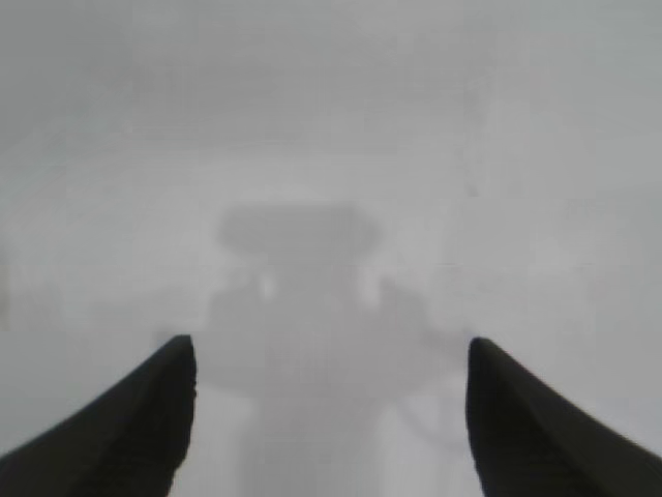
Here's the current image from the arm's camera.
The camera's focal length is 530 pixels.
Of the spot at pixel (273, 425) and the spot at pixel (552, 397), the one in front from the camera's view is the spot at pixel (552, 397).
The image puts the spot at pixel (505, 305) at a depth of 12in.
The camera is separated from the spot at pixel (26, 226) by 11in.
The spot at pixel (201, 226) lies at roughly 12in from the camera.
